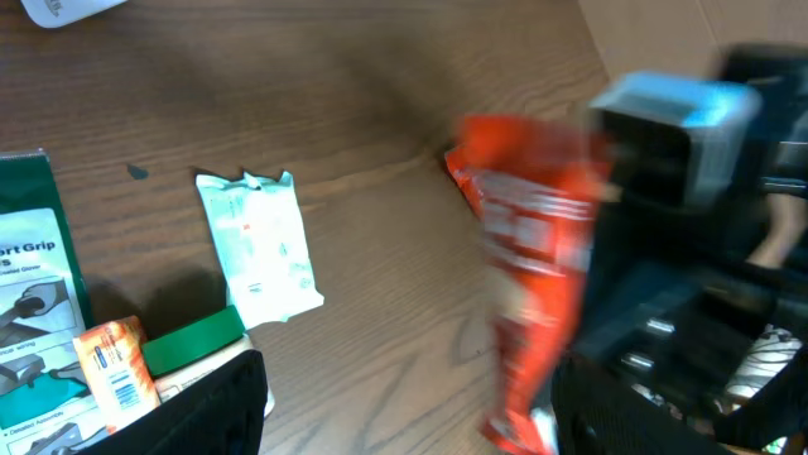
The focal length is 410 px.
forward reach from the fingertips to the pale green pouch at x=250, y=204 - 249 millimetres
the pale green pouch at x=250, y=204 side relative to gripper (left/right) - left
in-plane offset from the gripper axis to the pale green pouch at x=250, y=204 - left 132 millimetres, down 62 millimetres
